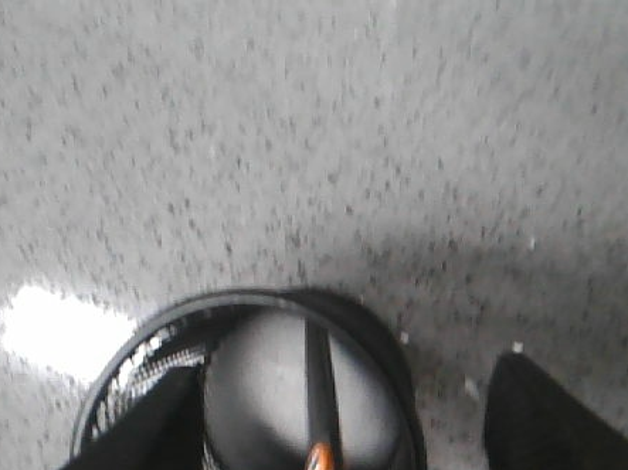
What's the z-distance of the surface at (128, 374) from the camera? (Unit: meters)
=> approx. 0.184 m
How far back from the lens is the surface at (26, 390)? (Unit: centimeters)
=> approx. 27.9 cm
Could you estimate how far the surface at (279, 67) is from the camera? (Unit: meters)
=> approx. 0.273 m
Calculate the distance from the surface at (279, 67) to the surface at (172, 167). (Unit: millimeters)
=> approx. 58 mm
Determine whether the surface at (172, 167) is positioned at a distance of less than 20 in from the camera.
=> yes
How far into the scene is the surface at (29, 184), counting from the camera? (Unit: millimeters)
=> approx. 284 mm
